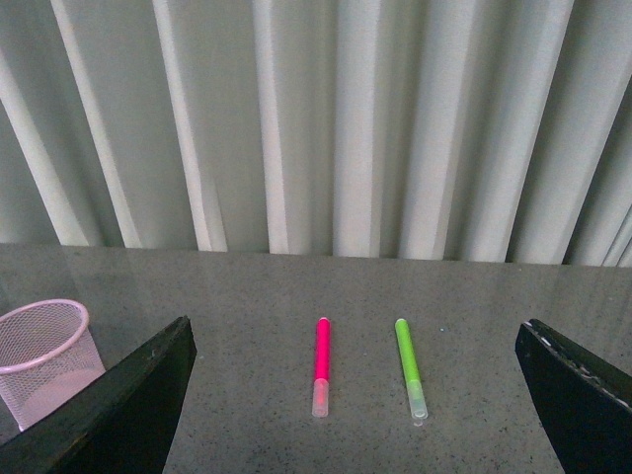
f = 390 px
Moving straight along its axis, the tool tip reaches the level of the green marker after 22.5cm.
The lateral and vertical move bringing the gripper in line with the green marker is 9.2cm to the right and 25.8cm down.
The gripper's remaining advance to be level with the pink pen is 21.7cm.
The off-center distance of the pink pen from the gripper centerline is 0.3cm to the left.
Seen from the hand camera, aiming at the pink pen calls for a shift down.
